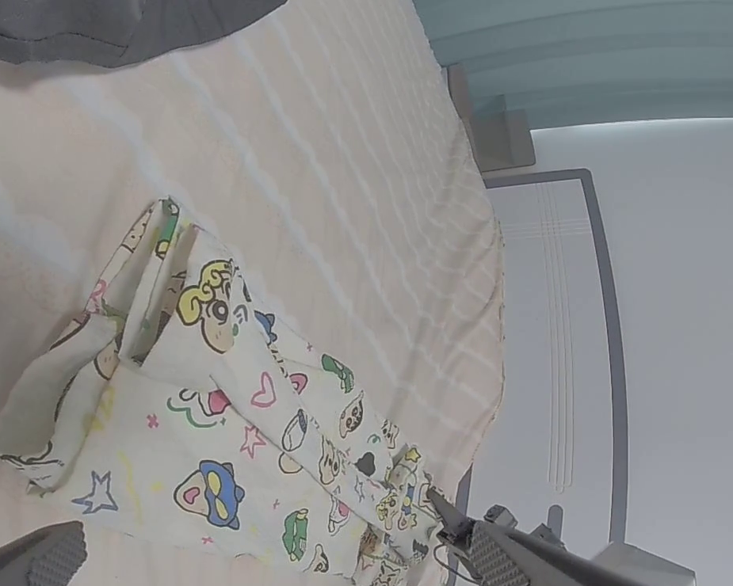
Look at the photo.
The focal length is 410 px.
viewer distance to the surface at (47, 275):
0.143m
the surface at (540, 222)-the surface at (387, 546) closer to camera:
The surface at (387, 546)
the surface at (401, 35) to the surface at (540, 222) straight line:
0.898m
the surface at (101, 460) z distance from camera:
0.139m
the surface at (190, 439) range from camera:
0.198m
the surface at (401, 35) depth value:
0.830m
